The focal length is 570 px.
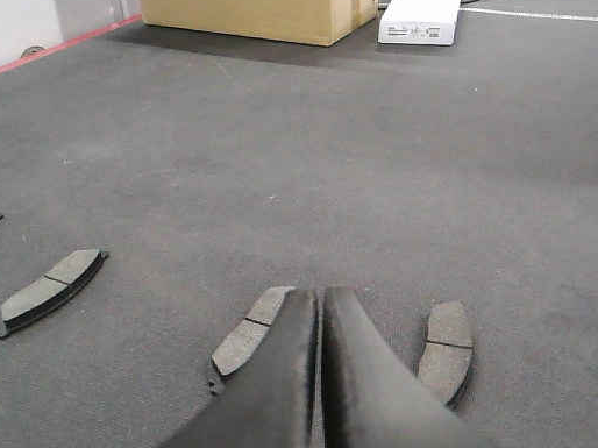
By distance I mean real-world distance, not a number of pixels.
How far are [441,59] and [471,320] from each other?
25.66 inches

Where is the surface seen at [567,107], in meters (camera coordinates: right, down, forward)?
(0.375, -0.163, 0.789)

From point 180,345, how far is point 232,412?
0.389m

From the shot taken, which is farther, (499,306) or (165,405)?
(499,306)

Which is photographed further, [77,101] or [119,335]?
[77,101]

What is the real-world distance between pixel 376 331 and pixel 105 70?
1010 millimetres

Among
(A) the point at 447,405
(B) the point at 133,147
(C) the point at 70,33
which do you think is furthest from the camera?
(C) the point at 70,33

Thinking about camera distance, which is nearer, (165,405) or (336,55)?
(165,405)

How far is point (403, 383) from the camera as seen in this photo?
0.088m

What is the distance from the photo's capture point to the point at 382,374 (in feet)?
0.298

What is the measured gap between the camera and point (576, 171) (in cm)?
64.1

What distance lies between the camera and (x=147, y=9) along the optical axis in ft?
3.995

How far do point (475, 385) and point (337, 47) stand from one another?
2.640 feet

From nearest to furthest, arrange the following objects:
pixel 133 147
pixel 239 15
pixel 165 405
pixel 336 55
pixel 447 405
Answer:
pixel 447 405 < pixel 165 405 < pixel 133 147 < pixel 336 55 < pixel 239 15

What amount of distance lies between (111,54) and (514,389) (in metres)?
0.962

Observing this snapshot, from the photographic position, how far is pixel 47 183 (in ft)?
2.225

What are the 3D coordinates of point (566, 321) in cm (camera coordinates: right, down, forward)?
(20.8, 7.6, 44.9)

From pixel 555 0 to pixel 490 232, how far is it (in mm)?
998

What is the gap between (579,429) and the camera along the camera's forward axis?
0.371m

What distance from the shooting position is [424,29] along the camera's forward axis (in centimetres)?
104.1

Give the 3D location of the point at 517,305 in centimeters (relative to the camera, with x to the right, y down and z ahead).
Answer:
(17.6, 6.6, 46.6)

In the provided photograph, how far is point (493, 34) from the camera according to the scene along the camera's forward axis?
1.096 meters

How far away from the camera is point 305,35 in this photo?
1.077 m
